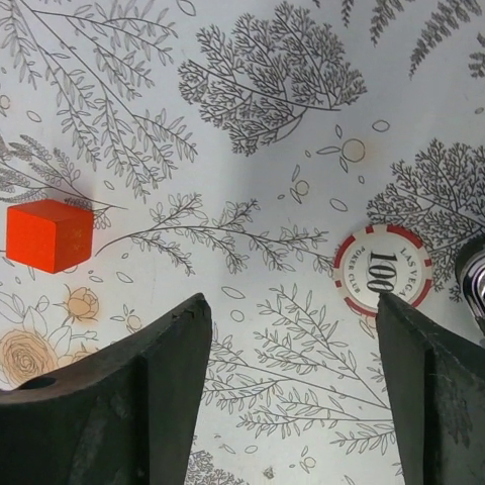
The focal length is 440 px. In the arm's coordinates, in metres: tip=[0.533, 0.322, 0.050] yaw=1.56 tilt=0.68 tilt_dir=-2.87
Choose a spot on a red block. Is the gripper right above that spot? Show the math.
Red block: pixel (50, 226)
Going straight down, the gripper lands at: (316, 268)
Error right in the image ≈ -0.109 m
Error up in the image ≈ 0.020 m
Image right, in the arm's axes = (cos(yaw), sin(yaw)) = (cos(1.56), sin(1.56)) = (0.011, 1.000)
Image up, in the arm's axes = (-sin(yaw), cos(yaw)) = (-1.000, 0.011)
Move = error right × image right + error up × image up = -0.109 × (0.011, 1.000) + 0.020 × (-1.000, 0.011) = (-0.021, -0.109) m
Goal = tip + move = (0.533, 0.322) + (-0.021, -0.109) = (0.512, 0.213) m
Distance to move = √((-0.021)² + (-0.109)²) = 0.111 m
Lined up (within 0.02 m)? 0.111 ≥ 0.02, so no
